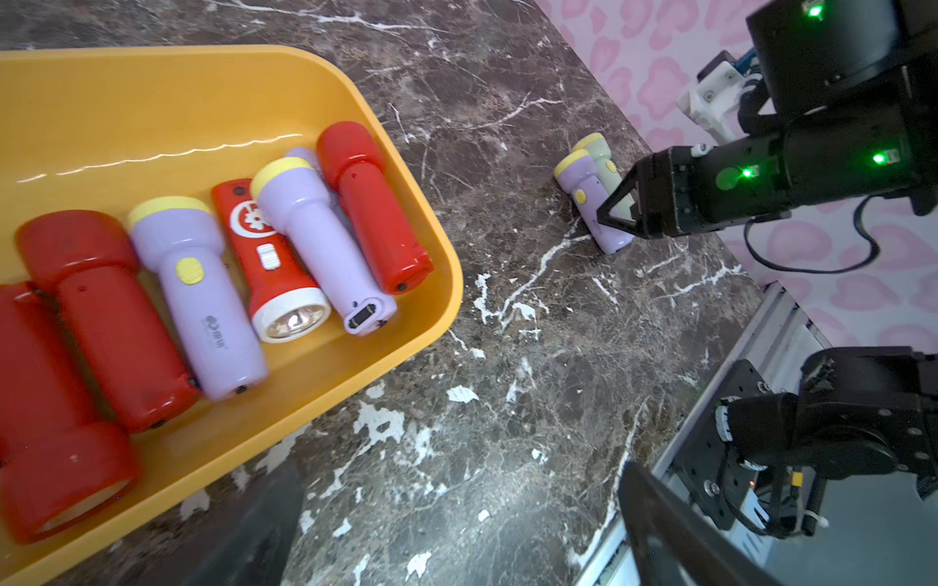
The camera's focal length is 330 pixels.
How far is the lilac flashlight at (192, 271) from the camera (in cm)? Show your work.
Physical size ≈ 12.3 cm
Endpoints: (157, 198), (248, 387)
Size in pixels = sqrt((248 - 157)^2 + (387 - 198)^2) = 210 px
Distance from the camera = focal length * physical size / size in pixels = 330 * 12.3 / 210 = 19.3 cm
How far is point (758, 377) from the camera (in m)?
0.401
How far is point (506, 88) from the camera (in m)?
0.460
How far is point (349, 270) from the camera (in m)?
0.216
